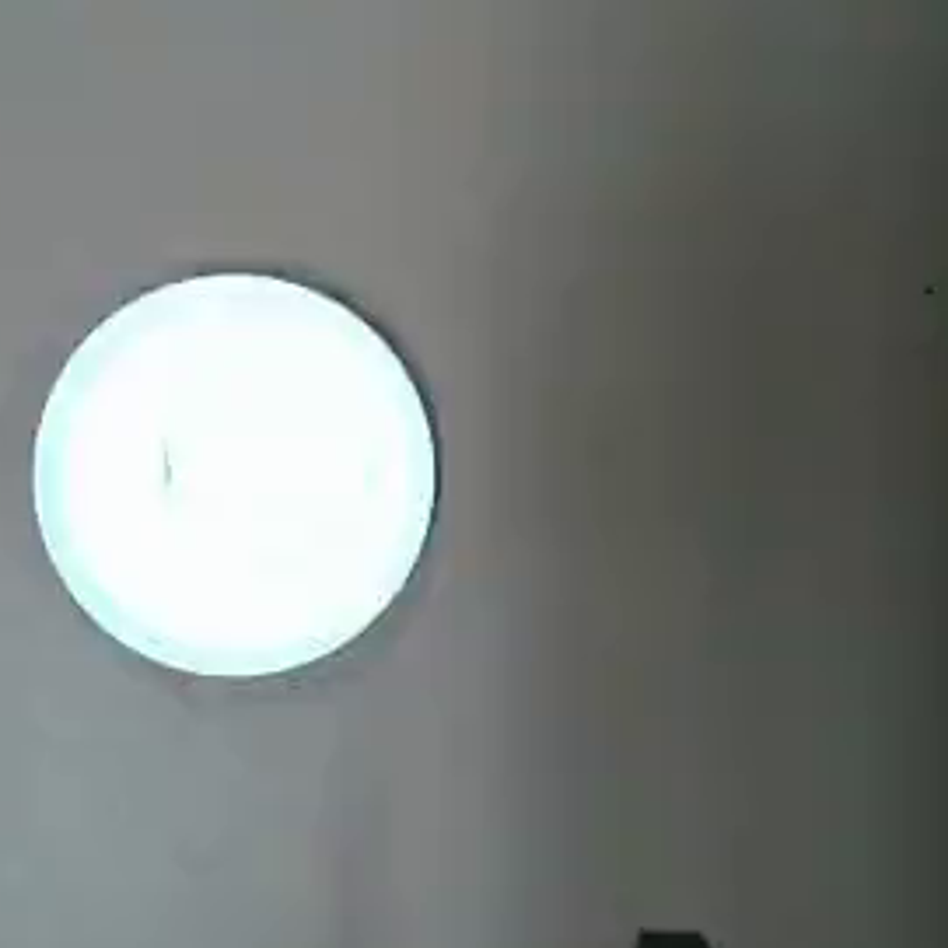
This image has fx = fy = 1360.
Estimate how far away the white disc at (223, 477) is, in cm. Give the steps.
True size: about 18.5 cm
Endpoints: (36, 477), (435, 477)
Apparent size = 435 - 36 = 399 px
Depth = focal length * true size / apparent size = 1360 * 18.5 / 399 = 63.1 cm
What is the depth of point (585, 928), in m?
0.644
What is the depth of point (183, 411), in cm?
63.7
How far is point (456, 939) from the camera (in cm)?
64.4
